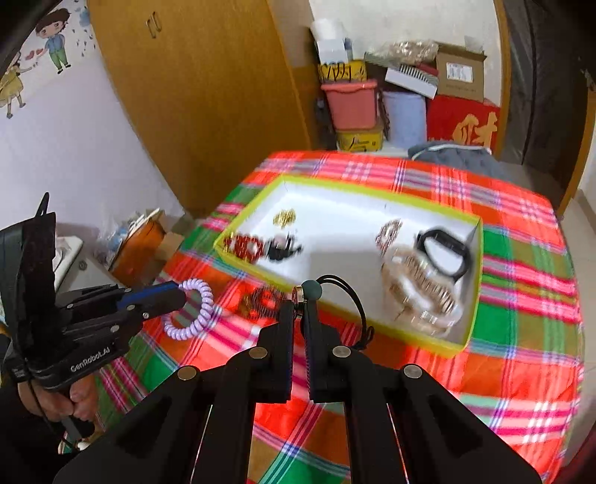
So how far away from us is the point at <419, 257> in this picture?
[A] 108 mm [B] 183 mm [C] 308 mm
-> [B]
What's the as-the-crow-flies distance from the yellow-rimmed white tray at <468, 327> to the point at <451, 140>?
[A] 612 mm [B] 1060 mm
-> [B]
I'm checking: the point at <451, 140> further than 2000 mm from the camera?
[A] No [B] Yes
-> [A]
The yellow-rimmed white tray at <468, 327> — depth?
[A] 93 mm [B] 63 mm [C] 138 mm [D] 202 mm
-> [C]
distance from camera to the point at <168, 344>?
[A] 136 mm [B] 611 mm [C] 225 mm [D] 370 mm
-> [C]
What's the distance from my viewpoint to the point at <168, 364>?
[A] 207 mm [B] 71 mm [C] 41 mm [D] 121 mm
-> [A]
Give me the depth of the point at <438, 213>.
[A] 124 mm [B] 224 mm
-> [B]
